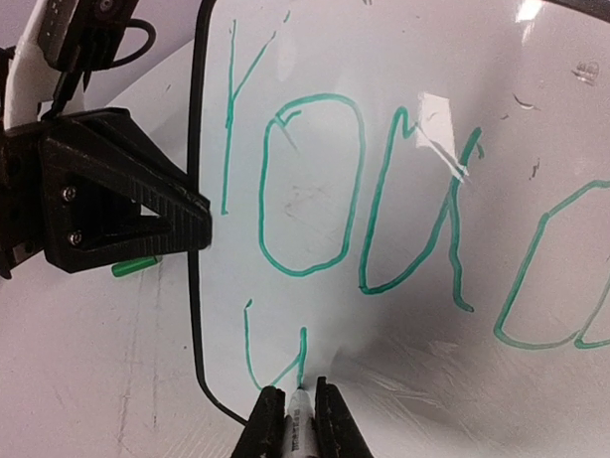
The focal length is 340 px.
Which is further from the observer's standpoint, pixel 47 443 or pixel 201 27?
pixel 47 443

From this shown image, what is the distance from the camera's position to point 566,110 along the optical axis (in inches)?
2.36

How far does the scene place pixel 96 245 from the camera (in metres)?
0.128

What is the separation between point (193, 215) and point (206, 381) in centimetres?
10.1

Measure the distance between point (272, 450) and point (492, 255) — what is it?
0.072 meters

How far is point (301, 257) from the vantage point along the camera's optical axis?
11.0 centimetres

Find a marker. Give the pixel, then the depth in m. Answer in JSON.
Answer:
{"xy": [299, 431], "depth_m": 0.074}

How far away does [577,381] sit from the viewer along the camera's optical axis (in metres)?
0.075

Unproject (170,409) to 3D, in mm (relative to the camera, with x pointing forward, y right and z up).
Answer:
(193, -89, -120)

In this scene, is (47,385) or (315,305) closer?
(315,305)

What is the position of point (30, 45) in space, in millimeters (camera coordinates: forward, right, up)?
(98, -116, 78)

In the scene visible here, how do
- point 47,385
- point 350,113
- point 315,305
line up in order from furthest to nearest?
1. point 47,385
2. point 315,305
3. point 350,113

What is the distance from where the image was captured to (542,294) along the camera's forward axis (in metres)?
0.076

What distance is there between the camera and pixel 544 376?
8.0 centimetres

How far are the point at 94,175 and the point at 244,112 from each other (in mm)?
64

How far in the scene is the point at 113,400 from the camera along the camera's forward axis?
19.8 centimetres

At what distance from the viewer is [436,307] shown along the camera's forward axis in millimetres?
93

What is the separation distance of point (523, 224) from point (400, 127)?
0.130 feet
